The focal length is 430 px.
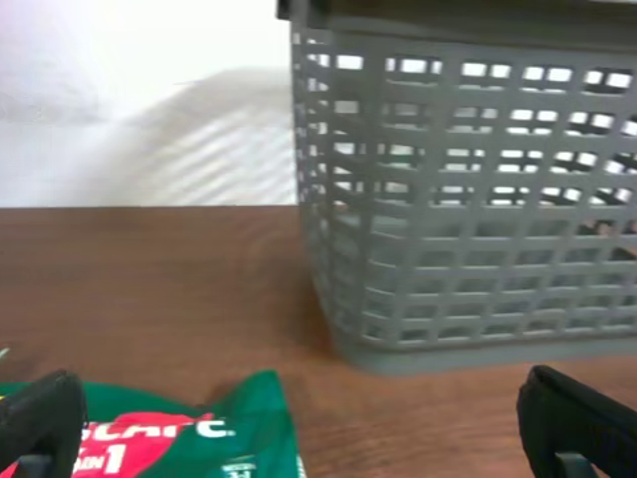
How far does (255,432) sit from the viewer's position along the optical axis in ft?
0.74

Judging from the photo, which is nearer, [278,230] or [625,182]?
[625,182]

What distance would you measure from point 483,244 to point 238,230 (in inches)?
13.86

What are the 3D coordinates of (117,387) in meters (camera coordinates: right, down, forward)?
(-0.136, 0.100, 0.287)

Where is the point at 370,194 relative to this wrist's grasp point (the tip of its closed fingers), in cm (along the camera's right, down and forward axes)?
(3.2, -5.9, 15.0)

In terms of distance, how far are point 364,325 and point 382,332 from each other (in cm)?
1.4

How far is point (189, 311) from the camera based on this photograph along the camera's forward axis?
1.318 ft

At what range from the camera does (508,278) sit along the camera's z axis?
11.67 inches

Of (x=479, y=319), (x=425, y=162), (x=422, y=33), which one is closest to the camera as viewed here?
(x=422, y=33)

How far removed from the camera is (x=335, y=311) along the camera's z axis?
33.2 centimetres

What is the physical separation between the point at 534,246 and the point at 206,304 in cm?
28.8

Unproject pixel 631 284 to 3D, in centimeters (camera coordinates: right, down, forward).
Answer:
(23.4, 3.4, 32.3)

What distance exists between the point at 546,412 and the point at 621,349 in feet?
1.25

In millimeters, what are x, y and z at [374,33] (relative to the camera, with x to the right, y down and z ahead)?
(25, -92, 193)

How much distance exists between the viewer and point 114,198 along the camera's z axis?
0.59 m

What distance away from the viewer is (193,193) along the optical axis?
603 millimetres

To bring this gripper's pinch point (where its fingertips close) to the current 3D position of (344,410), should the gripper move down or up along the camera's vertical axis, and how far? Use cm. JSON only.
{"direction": "down", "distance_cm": 9.2}

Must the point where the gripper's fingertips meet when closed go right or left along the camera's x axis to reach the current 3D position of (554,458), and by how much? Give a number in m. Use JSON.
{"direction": "right", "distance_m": 0.049}

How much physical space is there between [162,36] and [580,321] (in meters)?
0.53

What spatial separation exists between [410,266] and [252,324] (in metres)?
0.18

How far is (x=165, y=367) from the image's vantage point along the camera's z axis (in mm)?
339

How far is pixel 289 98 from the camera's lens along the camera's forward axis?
569 millimetres

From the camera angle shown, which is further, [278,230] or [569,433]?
[278,230]

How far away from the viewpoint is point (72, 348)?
0.35 m

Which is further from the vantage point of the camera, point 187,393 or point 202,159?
point 202,159

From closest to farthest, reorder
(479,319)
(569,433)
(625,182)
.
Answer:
(569,433)
(625,182)
(479,319)

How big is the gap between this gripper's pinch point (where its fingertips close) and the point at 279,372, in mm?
262
